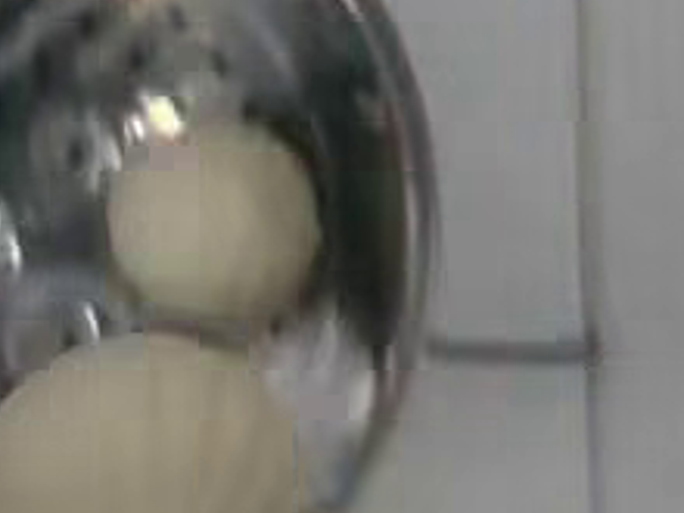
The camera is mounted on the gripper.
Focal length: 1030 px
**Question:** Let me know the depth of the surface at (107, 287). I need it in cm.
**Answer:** 37.4 cm.

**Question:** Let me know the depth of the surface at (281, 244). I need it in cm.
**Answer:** 35.6 cm.

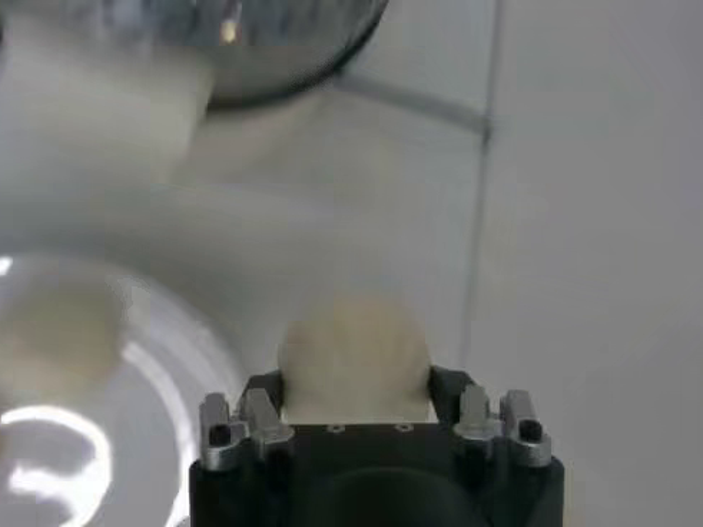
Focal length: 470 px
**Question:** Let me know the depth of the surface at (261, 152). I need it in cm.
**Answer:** 42.7 cm.

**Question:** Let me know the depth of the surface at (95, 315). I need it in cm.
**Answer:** 34.7 cm.

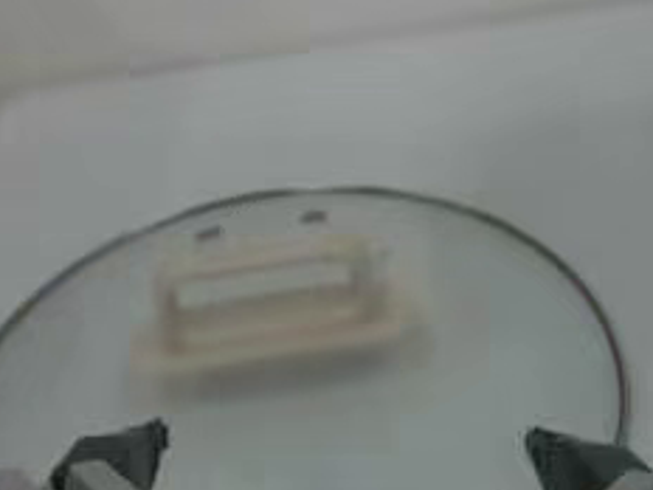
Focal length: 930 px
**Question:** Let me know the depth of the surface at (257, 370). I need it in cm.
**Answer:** 39.9 cm.

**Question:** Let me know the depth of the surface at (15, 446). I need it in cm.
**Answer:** 38.2 cm.

